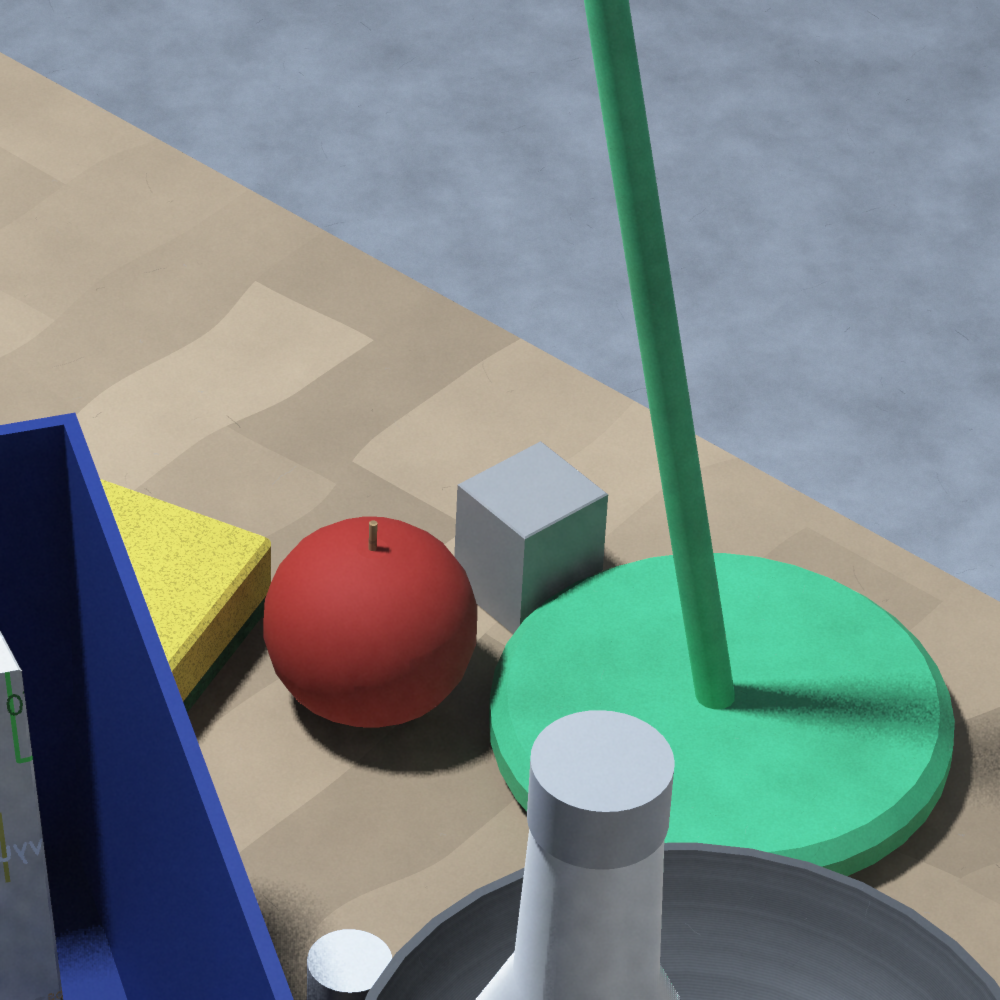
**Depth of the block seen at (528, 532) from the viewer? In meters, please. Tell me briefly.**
1.34 metres.

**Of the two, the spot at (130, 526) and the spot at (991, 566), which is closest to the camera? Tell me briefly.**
Pretty sure it's the spot at (130, 526).

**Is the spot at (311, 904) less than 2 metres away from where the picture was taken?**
yes

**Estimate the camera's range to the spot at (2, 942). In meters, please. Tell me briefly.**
I'd say 1.07 metres.

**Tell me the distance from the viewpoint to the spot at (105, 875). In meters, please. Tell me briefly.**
Around 1.25 metres.

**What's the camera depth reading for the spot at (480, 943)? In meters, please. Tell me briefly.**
It's 1.23 metres away.

